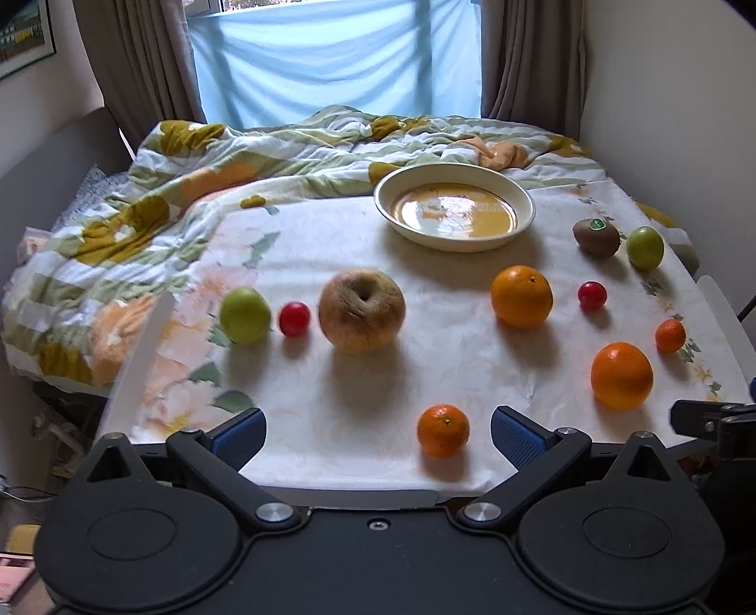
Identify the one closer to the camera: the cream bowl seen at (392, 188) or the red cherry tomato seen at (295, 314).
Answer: the red cherry tomato
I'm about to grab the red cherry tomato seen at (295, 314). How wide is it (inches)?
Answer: 1.1 inches
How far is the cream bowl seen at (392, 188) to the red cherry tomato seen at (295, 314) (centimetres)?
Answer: 23.4 centimetres
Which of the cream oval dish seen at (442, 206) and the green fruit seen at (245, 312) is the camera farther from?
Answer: the cream oval dish
